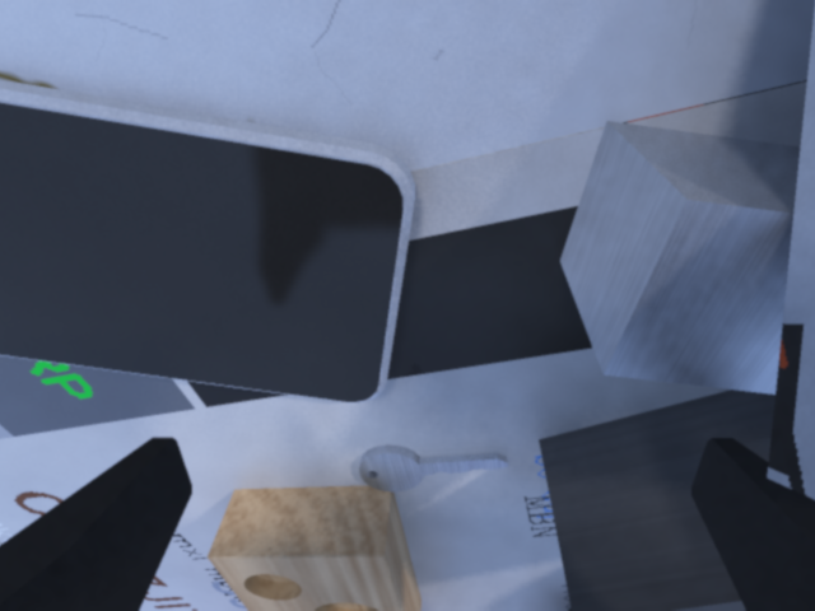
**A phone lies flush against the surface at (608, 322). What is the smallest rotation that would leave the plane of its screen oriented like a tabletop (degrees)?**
90

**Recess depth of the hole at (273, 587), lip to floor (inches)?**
0.2

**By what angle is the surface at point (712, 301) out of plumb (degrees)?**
90

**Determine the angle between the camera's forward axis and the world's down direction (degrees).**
36

